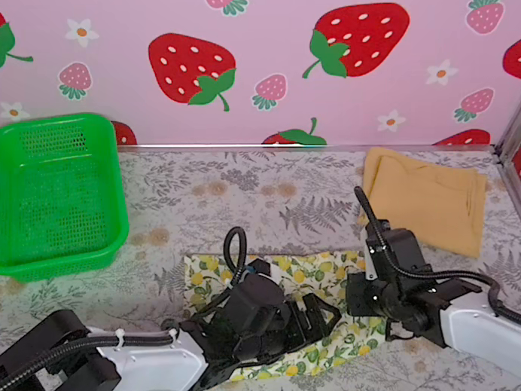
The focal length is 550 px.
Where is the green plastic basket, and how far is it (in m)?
(51, 203), 1.138 m
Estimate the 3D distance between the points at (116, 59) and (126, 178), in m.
0.25
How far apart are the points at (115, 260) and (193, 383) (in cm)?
42.7
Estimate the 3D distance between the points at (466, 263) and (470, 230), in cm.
6.8
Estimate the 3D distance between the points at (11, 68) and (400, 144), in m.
0.86
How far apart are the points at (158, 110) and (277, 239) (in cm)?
37.8
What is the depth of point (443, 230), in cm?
108.2
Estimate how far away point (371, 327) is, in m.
0.86
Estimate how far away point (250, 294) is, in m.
0.69
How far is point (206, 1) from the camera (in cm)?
101.1
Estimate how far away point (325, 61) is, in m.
1.11
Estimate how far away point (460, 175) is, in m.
1.19
